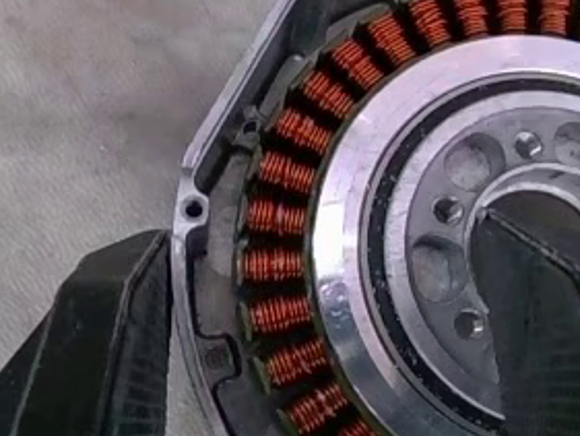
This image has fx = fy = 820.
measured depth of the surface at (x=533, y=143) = 0.112 metres
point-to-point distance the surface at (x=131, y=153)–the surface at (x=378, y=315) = 0.044 metres
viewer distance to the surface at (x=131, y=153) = 0.120 metres
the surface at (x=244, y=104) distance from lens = 0.114 metres
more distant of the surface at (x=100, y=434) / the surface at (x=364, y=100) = the surface at (x=364, y=100)
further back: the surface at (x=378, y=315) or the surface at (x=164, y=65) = the surface at (x=164, y=65)
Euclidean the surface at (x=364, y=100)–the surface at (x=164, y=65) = 0.034 metres
